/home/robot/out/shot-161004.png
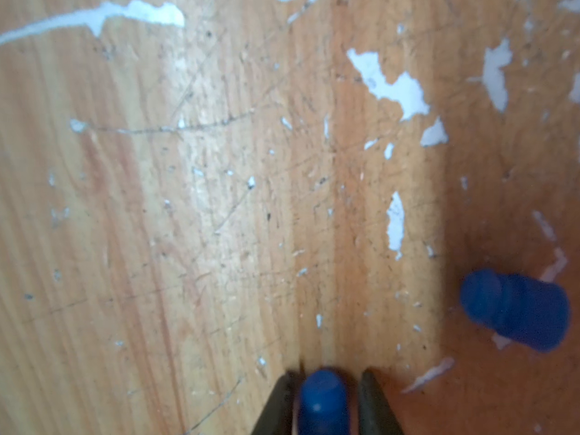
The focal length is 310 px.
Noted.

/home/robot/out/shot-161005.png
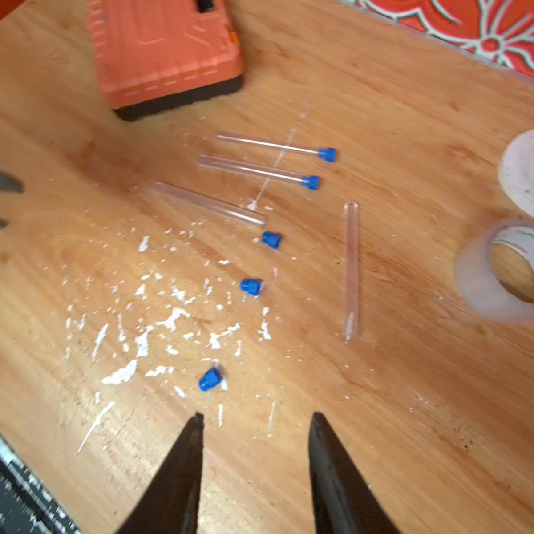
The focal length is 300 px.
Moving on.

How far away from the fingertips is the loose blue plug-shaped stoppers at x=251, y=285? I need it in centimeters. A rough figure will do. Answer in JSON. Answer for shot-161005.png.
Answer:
{"value_cm": 24}
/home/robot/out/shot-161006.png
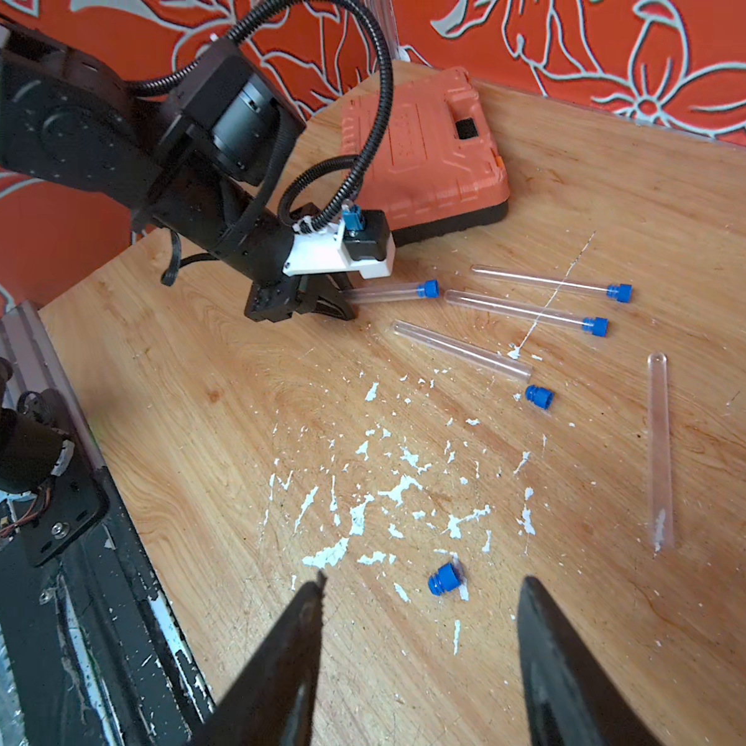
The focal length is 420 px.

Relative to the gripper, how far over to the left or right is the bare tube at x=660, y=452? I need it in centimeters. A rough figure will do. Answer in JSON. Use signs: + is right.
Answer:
{"right_cm": 18}
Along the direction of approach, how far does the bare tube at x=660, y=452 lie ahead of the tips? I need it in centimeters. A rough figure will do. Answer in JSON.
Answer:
{"value_cm": 20}
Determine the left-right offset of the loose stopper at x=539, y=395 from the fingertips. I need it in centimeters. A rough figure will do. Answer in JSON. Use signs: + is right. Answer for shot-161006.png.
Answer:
{"right_cm": 10}
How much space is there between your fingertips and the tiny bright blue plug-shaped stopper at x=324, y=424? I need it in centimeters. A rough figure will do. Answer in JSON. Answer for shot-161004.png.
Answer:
{"value_cm": 1}
